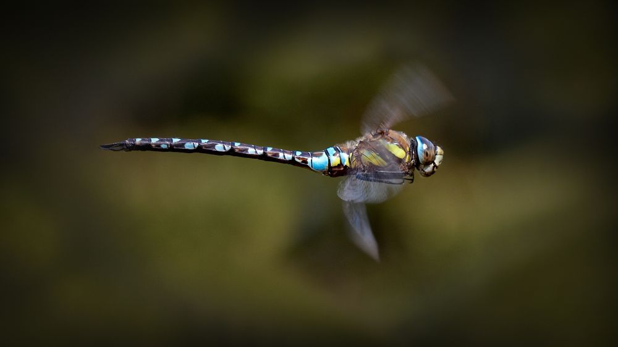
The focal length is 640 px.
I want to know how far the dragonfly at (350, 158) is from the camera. 0.12 metres
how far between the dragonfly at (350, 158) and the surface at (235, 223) 0.05 metres
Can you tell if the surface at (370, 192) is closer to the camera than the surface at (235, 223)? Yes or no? yes
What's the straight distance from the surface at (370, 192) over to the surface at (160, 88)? 0.07 metres
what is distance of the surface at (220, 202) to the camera 0.16 metres
